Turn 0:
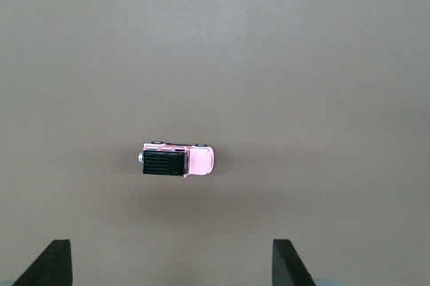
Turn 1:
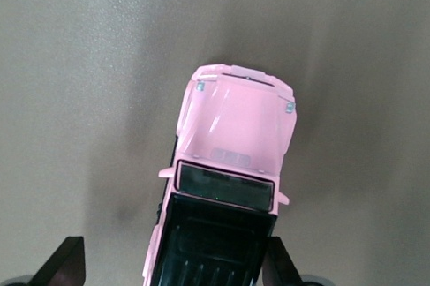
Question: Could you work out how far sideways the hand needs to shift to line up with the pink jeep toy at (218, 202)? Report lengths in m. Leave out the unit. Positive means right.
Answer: 0.020

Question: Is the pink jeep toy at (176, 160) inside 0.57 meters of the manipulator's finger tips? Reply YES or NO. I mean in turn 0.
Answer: YES.

